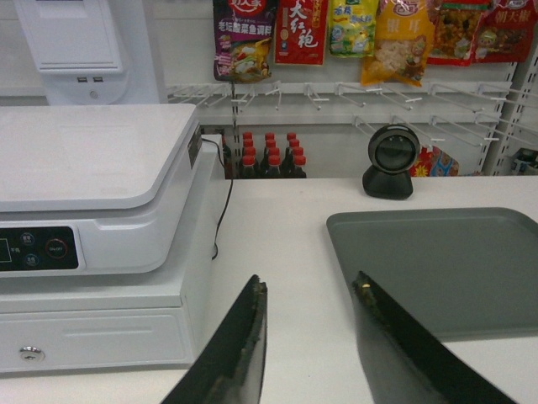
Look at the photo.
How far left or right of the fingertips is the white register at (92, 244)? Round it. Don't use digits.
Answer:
six inches to the left
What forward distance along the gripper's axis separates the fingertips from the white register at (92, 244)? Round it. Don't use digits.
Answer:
six inches
